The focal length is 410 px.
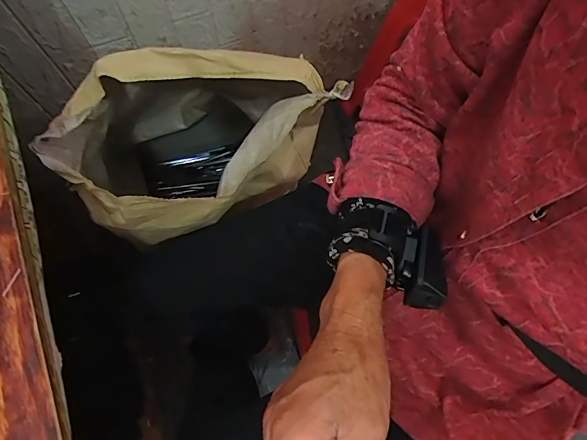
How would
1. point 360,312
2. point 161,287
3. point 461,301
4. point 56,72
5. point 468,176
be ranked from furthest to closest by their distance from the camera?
point 161,287
point 56,72
point 461,301
point 468,176
point 360,312

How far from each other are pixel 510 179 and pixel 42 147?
0.51 m

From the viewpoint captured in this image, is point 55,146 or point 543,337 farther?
point 55,146

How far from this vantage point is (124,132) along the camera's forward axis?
34.66 inches

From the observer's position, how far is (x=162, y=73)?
1.825 ft

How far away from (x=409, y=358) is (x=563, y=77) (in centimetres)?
32.5

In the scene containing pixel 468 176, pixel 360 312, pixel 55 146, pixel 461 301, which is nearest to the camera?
pixel 360 312

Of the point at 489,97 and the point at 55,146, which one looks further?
the point at 55,146

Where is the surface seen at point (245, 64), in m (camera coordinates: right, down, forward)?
(-0.068, -0.219, 0.573)

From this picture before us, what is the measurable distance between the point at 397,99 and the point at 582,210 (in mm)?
167

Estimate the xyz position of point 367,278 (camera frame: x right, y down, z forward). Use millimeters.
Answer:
(51, 41, 283)

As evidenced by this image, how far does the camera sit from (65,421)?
26.5 cm

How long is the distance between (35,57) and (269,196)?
53.1 centimetres

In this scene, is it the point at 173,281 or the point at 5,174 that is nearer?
the point at 5,174

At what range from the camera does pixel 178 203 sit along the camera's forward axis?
1.658 feet

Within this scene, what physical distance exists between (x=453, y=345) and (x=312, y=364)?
8.11 inches

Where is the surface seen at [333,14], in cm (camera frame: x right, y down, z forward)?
(9.7, -50.0, 98.9)

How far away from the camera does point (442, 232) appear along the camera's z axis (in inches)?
14.72

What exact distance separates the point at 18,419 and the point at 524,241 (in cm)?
35.2

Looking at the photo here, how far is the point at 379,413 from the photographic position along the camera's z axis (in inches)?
9.35

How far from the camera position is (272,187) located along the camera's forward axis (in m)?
0.71

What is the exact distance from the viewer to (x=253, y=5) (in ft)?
2.86

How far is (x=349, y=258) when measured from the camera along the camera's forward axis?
293mm
